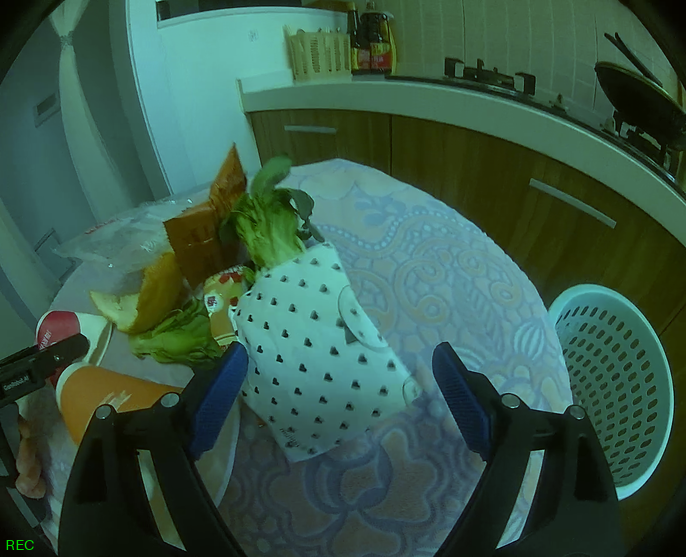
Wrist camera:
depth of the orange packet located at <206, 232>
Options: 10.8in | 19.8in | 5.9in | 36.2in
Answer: 5.9in
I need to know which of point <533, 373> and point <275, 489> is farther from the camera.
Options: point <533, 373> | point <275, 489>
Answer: point <533, 373>
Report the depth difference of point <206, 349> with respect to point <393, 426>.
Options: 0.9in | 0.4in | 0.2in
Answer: 0.9in
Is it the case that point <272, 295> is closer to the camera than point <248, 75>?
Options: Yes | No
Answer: Yes
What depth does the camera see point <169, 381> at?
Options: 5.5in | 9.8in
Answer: 5.5in
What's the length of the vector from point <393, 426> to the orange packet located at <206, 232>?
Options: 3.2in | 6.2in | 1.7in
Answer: 6.2in
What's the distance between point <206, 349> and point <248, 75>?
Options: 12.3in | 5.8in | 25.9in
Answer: 25.9in
